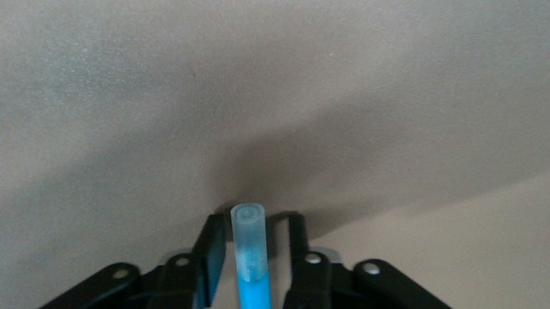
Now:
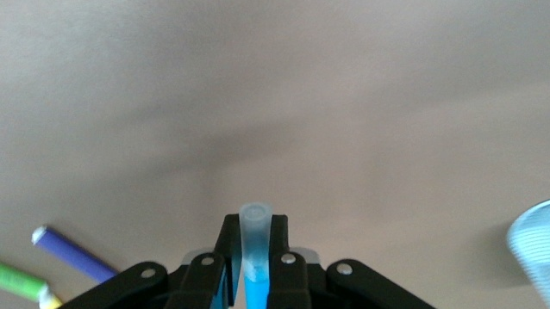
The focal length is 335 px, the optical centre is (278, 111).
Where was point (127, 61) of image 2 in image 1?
out of view
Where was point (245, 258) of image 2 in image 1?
moved
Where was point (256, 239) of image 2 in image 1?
moved
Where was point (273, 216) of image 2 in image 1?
on the gripper
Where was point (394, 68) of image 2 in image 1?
out of view
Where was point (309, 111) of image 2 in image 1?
[489, 46]
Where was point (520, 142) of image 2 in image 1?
out of view
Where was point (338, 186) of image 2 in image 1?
[538, 191]
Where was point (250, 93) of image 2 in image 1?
[373, 26]
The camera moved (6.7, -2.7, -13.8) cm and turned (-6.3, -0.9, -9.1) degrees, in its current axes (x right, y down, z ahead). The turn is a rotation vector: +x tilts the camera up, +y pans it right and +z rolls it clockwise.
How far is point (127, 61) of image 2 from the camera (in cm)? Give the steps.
In image 1: out of view, so can't triangulate
Depth ≈ 25.9 cm
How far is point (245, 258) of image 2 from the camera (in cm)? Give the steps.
In image 1: it moved, so can't triangulate
Depth ≈ 15.5 cm
